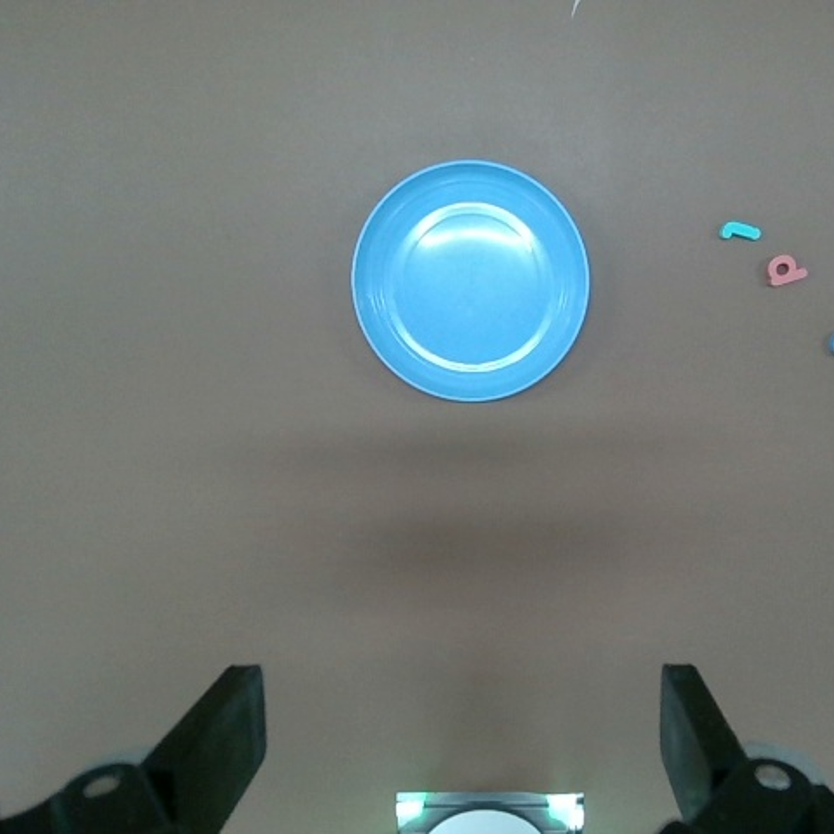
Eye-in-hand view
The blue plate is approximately 197 mm in width.
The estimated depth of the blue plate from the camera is 578 mm.
